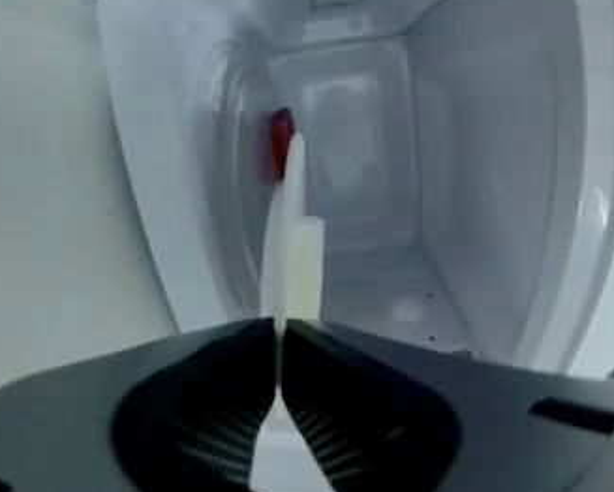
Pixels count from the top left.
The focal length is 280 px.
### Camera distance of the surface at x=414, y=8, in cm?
17.7

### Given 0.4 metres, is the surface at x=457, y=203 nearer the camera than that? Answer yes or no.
yes

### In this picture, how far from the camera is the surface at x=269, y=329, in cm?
10.7

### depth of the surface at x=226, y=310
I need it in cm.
13.3

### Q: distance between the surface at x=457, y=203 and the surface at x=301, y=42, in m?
0.219

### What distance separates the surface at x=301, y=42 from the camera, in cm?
24.1

